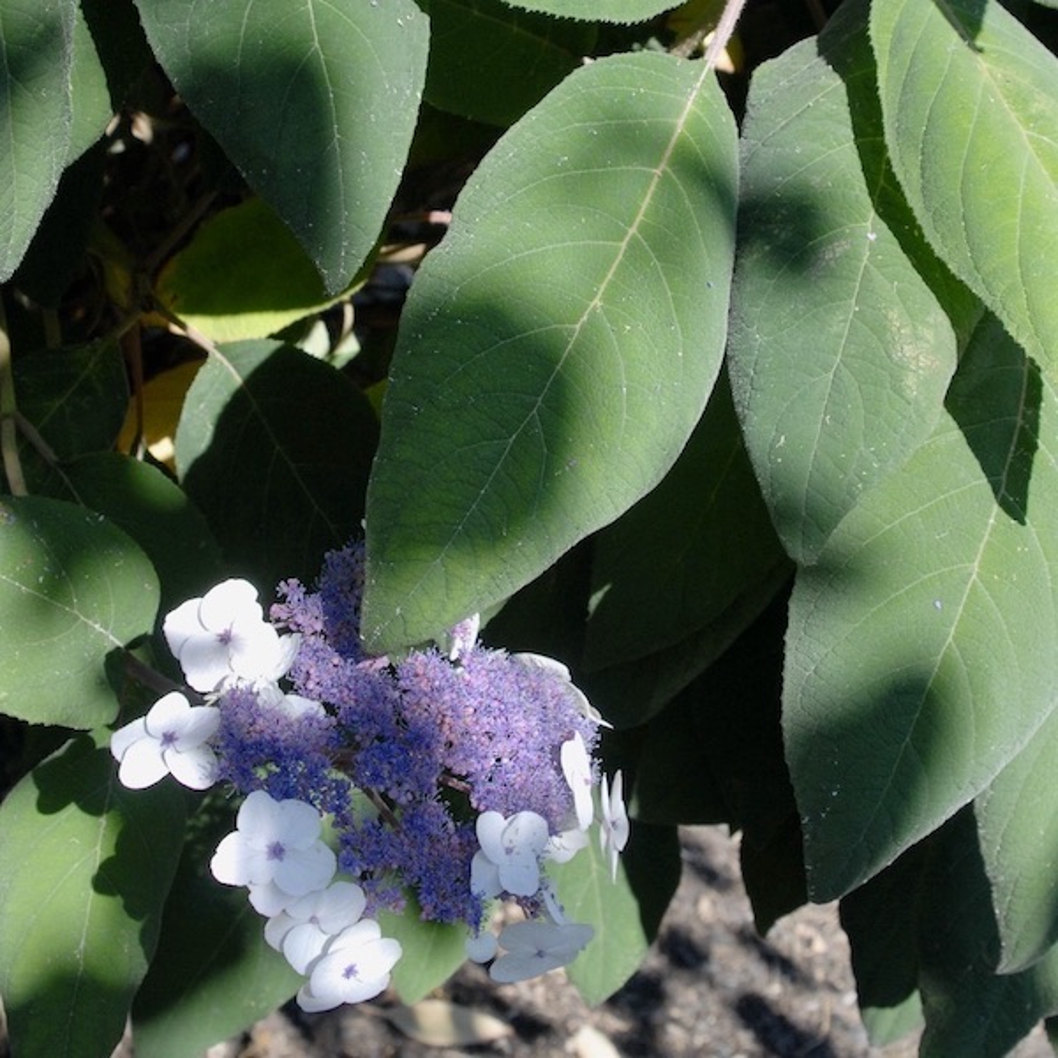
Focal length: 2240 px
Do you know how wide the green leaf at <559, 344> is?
Around 7.6cm
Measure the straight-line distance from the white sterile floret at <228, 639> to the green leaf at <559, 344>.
Around 11.3cm
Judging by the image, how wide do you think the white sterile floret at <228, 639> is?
Around 3.4cm
